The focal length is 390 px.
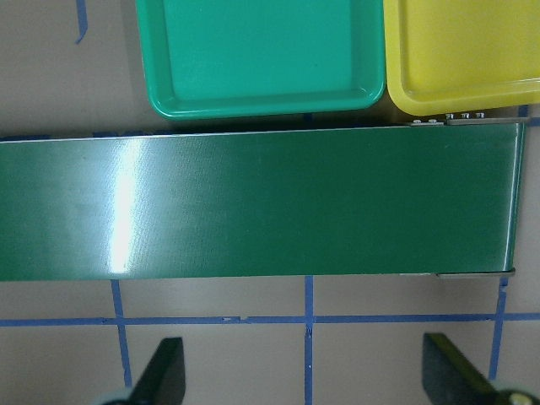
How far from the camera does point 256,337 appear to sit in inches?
20.06

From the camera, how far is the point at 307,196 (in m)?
0.39

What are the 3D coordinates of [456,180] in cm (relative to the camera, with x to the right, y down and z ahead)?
(18.1, -2.1, 38.3)

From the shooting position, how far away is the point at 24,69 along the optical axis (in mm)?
442

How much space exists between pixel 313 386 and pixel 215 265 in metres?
0.24

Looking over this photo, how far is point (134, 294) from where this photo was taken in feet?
1.65

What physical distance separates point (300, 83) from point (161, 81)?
0.15 m

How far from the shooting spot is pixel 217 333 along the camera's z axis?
511mm

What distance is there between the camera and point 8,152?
15.53 inches

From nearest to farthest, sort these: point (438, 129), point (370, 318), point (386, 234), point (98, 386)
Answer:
point (438, 129) < point (386, 234) < point (370, 318) < point (98, 386)

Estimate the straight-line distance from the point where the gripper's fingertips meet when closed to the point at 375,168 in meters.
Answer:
0.26

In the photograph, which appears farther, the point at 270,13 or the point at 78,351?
the point at 78,351

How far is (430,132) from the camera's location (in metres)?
0.37

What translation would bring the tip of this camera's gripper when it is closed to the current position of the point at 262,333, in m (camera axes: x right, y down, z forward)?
(-0.023, 0.112, 0.348)

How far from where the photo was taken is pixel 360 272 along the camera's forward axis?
1.337 ft

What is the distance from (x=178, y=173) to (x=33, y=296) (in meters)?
0.29

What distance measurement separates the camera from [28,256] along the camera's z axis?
41.9cm

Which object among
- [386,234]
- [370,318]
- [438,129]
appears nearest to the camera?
[438,129]

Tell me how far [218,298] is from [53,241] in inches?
7.86

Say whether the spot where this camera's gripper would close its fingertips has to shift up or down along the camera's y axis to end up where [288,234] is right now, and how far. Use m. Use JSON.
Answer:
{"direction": "up", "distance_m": 0.024}

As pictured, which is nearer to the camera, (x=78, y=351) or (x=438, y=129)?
(x=438, y=129)

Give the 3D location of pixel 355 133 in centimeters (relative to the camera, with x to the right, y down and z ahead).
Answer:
(8.0, -6.6, 37.6)

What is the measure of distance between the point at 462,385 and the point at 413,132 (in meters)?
0.30

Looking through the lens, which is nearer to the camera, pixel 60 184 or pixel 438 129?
pixel 438 129

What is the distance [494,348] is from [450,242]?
0.680 ft

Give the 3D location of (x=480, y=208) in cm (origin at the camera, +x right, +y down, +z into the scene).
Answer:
(20.7, 0.6, 38.9)

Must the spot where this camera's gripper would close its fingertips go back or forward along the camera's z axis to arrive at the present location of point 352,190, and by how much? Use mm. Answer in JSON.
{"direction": "forward", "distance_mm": 229}
